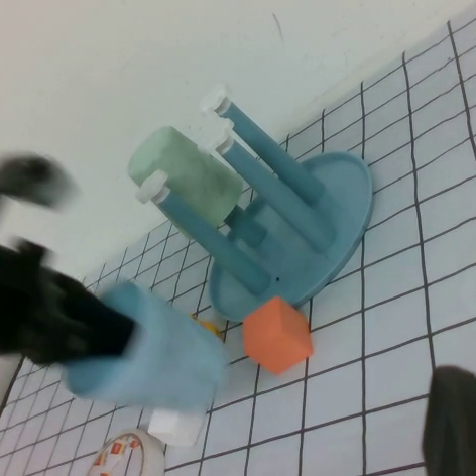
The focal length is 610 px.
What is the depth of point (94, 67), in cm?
55.4
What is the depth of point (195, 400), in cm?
36.3
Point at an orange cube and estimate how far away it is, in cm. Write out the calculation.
Pixel: (277, 344)
Endpoints: (258, 309), (295, 364)
Size in the image = sqrt((295 - 258)**2 + (364 - 309)**2) = 66 px
Real size ~ 4.2 cm
Distance = focal length * real size / size in the image = 610 * 4.2 / 66 = 38.8 cm
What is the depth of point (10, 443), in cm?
61.3
